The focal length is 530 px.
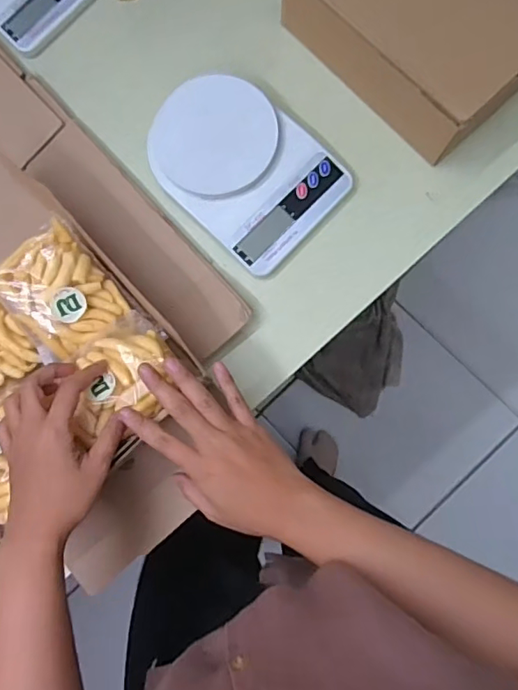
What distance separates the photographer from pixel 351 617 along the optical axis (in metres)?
0.292

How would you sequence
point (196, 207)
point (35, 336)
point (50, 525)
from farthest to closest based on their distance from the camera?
point (196, 207) > point (35, 336) > point (50, 525)

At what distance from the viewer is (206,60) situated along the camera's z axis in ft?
1.743

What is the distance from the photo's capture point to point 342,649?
26.8 cm

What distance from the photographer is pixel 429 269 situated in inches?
51.96

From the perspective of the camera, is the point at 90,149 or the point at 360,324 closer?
the point at 90,149

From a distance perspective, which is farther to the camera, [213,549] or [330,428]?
[330,428]

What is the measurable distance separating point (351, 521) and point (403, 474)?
3.048 feet

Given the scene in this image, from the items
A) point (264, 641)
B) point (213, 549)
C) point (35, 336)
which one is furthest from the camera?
point (213, 549)

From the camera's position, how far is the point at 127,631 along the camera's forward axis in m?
0.584

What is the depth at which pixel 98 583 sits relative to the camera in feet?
1.549

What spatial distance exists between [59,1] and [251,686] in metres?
0.612

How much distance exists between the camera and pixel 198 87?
0.471 metres

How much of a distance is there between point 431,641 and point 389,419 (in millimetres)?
1024

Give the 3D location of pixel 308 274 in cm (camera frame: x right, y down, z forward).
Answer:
(4.6, -6.7, 50.3)

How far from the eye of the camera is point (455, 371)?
1276 mm

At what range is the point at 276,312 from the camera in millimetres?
496

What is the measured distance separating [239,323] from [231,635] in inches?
9.51

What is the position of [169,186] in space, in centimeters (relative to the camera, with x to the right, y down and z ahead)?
(-8.4, -15.0, 48.8)

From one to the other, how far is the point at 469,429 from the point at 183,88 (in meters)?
1.050

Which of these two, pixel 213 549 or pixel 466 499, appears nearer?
pixel 213 549

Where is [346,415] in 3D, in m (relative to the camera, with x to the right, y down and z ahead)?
(0.200, 0.161, 1.266)

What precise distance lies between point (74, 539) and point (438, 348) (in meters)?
1.012
